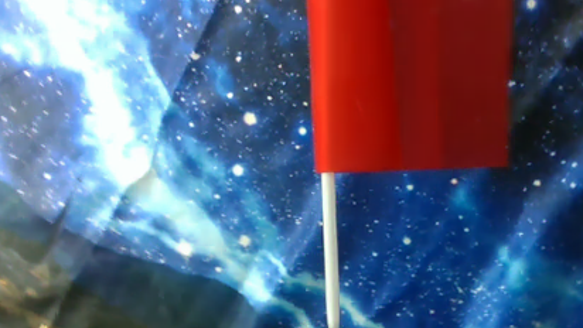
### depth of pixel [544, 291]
Roughly 16.2 inches from the viewpoint.

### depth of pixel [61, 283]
Roughly 20.7 inches from the viewpoint.

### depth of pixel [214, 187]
Roughly 18.5 inches from the viewpoint.

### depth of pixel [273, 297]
Roughly 18.6 inches from the viewpoint.

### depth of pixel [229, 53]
Roughly 17.5 inches from the viewpoint.

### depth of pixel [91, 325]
Roughly 20.7 inches from the viewpoint.

